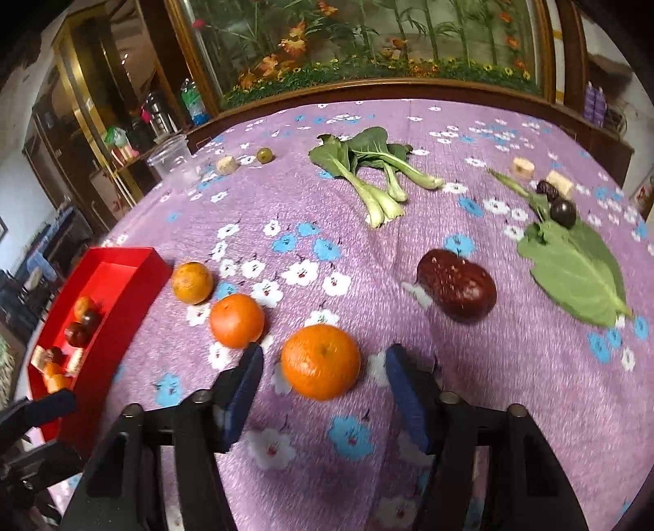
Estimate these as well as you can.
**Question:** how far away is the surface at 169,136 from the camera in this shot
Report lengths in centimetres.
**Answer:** 117 cm.

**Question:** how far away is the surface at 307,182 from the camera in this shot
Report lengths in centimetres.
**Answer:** 25 cm.

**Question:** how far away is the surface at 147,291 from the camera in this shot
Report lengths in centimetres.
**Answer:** 19 cm.

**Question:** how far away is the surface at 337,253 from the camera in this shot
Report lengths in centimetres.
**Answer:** 18 cm.

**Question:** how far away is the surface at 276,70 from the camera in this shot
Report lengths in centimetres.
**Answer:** 90 cm.

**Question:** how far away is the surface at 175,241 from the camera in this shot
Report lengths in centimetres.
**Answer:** 25 cm.

